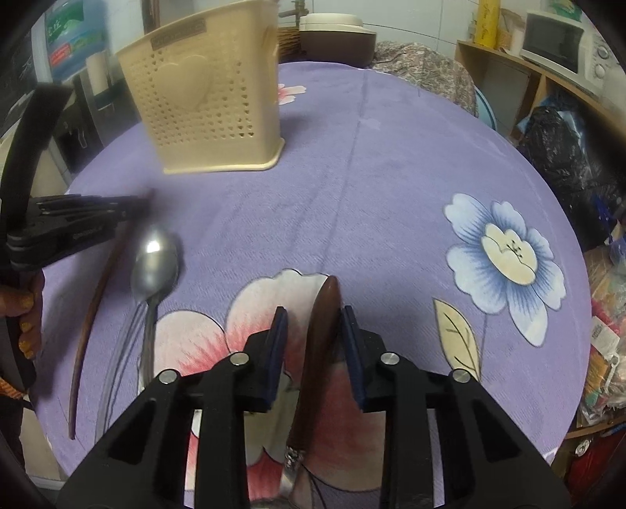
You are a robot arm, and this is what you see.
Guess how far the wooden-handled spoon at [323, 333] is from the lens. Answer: 11.9cm
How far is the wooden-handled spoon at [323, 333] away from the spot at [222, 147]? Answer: 17.9cm
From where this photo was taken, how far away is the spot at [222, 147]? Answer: 19.4cm
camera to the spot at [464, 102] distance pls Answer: 56.4cm
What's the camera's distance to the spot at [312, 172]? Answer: 20.6cm
